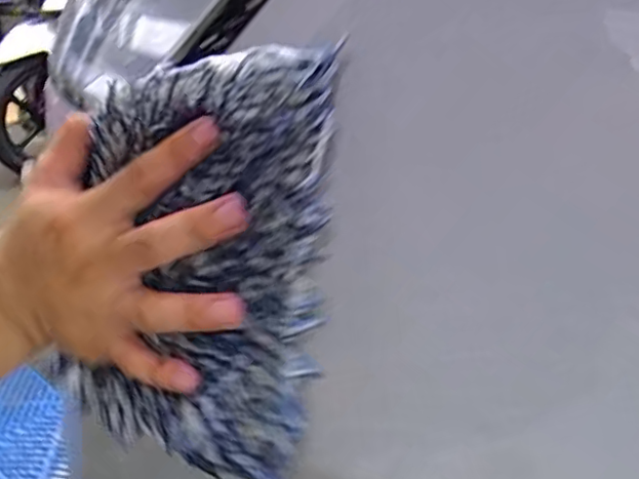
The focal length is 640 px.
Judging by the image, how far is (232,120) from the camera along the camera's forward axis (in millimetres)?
265

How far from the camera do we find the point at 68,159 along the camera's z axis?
1.104 feet

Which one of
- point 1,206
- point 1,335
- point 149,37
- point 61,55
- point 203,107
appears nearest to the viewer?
point 203,107

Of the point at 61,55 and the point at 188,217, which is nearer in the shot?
the point at 188,217

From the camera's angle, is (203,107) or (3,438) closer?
(203,107)

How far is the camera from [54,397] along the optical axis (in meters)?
1.30

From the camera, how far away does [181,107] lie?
0.29 metres

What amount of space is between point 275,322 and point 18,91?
2217 mm

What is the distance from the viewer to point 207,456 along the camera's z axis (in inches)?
10.61

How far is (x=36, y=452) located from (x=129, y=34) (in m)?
1.00

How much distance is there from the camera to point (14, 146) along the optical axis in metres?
2.12

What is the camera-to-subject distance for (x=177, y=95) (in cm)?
29.4

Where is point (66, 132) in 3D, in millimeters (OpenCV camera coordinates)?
(-138, -58, 336)

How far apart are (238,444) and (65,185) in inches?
6.84

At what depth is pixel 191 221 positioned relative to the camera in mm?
276

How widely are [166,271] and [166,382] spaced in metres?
0.05

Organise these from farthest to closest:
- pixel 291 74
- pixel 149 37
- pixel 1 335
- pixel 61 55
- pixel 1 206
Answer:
1. pixel 1 206
2. pixel 61 55
3. pixel 149 37
4. pixel 1 335
5. pixel 291 74

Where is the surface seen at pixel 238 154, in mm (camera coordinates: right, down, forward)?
(-34, -36, 266)

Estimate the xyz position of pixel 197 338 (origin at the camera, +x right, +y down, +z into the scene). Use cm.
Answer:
(-5.7, 4.6, 29.1)

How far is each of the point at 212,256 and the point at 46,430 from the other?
1.11 metres

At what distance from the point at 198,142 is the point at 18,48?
6.808ft

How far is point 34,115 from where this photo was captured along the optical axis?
2141mm

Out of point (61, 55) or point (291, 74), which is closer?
point (291, 74)
